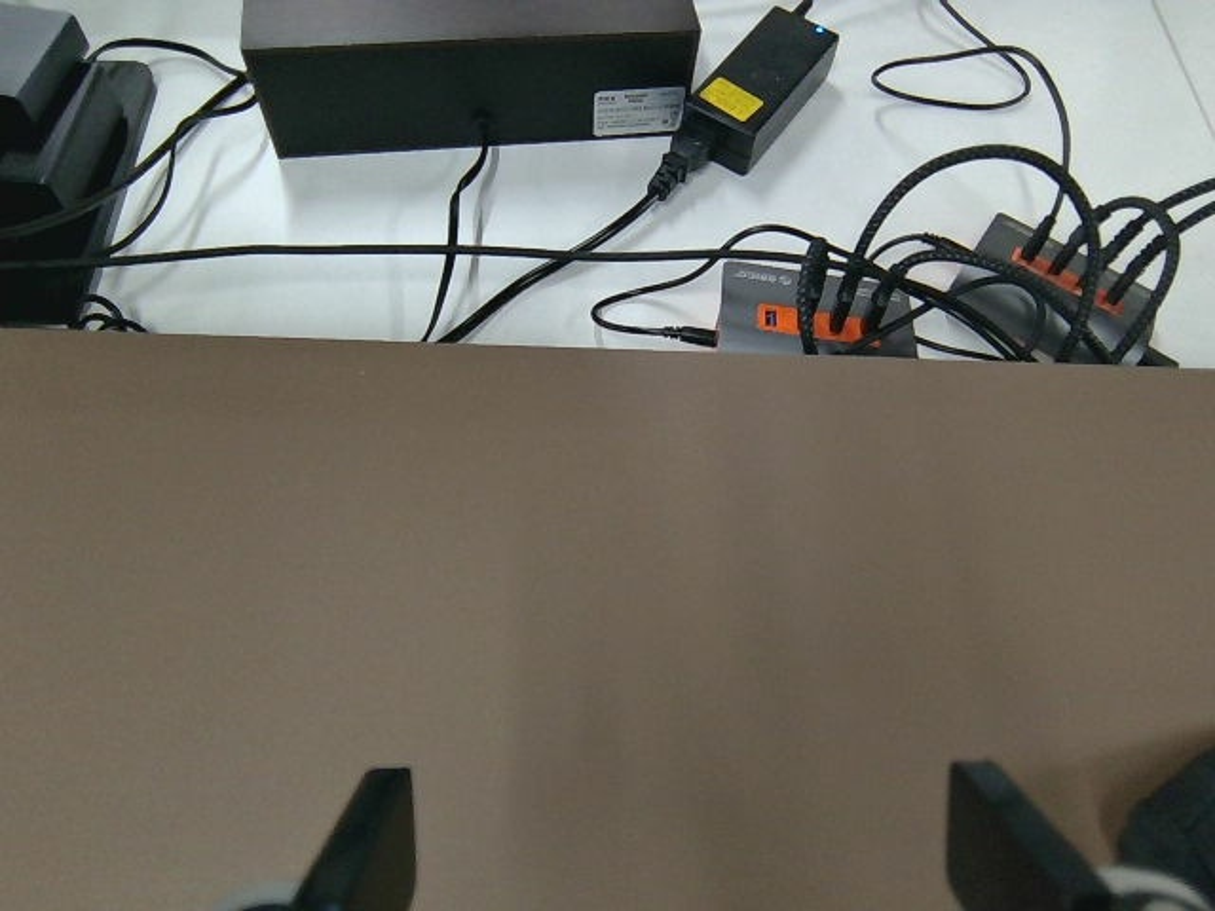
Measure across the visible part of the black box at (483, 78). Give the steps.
Real size ≈ 22.0 cm
Opposite edges: (253, 78), (690, 78)
Size in the image = 690 − 253 = 437 px
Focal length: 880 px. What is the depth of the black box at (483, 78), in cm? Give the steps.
Depth = focal length × real size ÷ size in the image = 880 × 22.0 ÷ 437 = 44.3 cm
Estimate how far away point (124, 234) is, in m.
0.447
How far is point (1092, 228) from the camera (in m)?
0.355
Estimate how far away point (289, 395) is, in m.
0.333
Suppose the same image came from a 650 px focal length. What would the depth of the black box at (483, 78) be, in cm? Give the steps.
Depth = focal length × real size ÷ size in the image = 650 × 22.0 ÷ 437 = 32.7 cm
